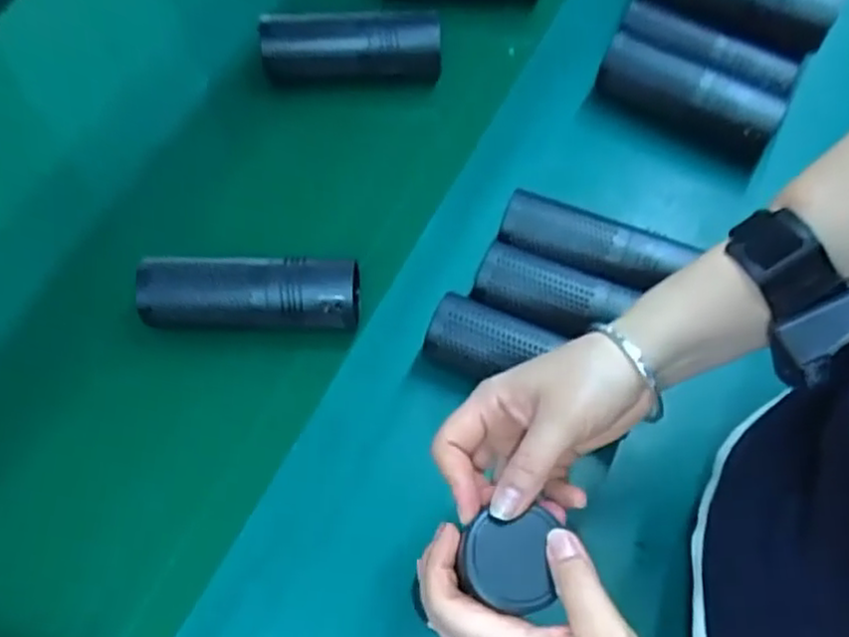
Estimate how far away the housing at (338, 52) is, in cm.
66.9
